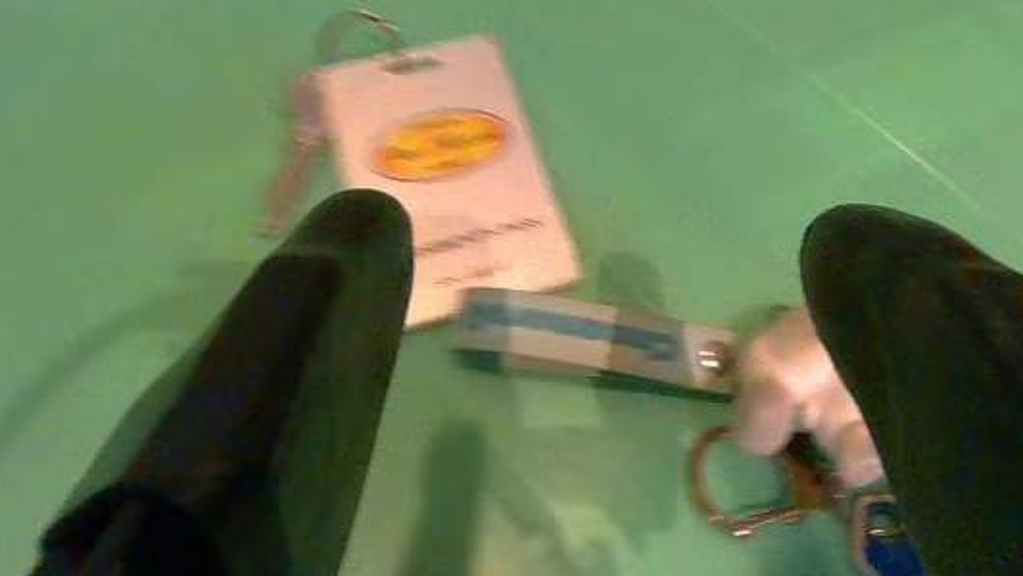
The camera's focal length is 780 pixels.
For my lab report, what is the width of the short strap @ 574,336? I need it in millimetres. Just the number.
16
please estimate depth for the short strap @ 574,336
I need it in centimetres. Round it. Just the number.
17
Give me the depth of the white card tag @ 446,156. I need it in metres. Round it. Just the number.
0.20
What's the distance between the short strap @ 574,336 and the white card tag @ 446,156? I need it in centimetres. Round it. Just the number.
6
